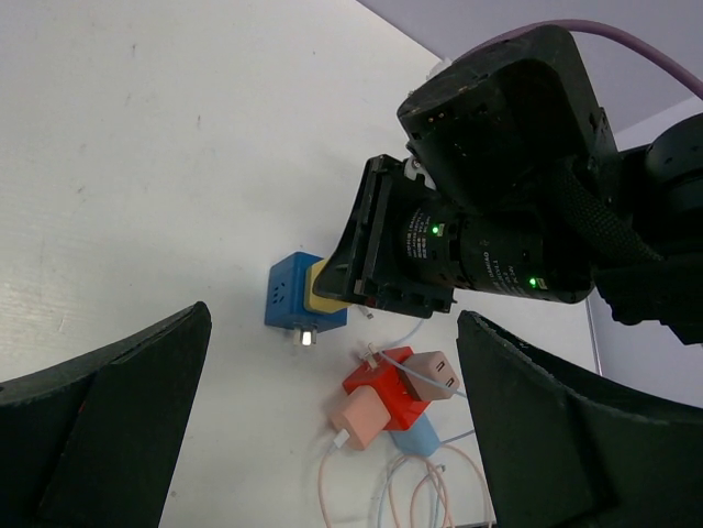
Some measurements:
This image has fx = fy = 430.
- Ignoring left-right and up-down, how far ahead of the fingers along the tool axis is the blue cube at x=287, y=312? Report lengths in millimeters. Tell me briefly.
- Roughly 129 mm ahead of the tips.
- Ignoring left-right and up-down, how far ahead of the fingers along the tool axis is the red cube socket at x=385, y=378? Report lengths in millimeters. Tell me briefly.
- Roughly 96 mm ahead of the tips.
- Looking down from my wrist, is the red cube socket at x=385, y=378 off to my left?
- no
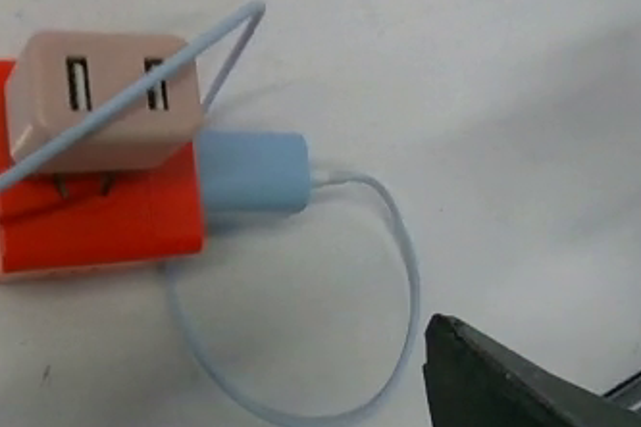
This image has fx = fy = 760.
- Ignoring left-right and up-down, how far ahead of the fingers along the tool axis is the orange cube socket at x=81, y=224? Report lengths in millimeters. Tell me briefly.
- Roughly 55 mm ahead of the tips.
- Looking down from my wrist, is the orange cube socket at x=81, y=224 off to my left?
- yes
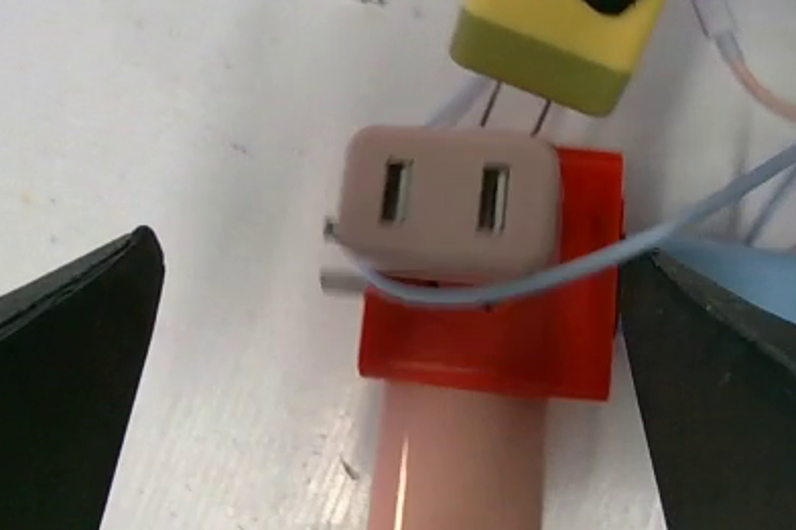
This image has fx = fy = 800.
- Ignoring left-right and up-down, how far ahead of the fingers along the tool axis is the yellow plug at x=526, y=31? Report lengths in millimeters. Tell me briefly.
- Roughly 50 mm ahead of the tips.
- Looking down from my wrist, is the yellow plug at x=526, y=31 off to my left?
- no
